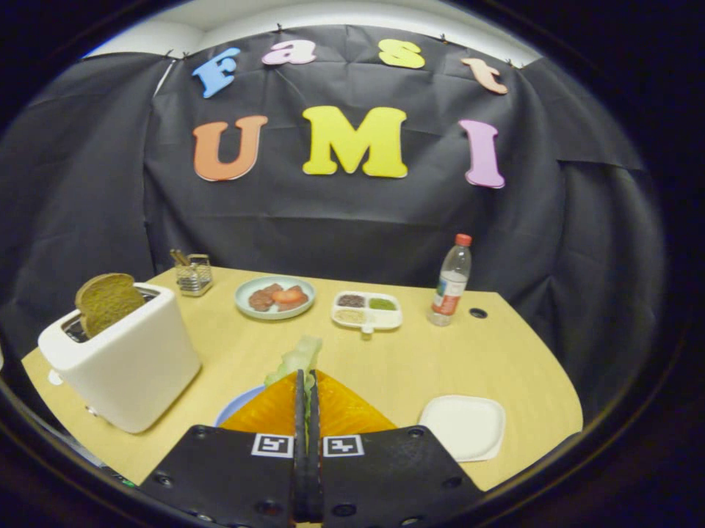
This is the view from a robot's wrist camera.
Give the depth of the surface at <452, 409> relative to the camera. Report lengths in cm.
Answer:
26.7
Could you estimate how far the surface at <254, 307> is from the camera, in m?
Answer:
0.513
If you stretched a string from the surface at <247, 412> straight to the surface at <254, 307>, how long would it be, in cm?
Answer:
47.5
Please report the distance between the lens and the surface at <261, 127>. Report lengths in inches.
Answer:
27.6
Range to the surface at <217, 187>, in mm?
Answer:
754
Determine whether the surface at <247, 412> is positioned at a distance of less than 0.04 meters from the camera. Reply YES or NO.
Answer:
NO
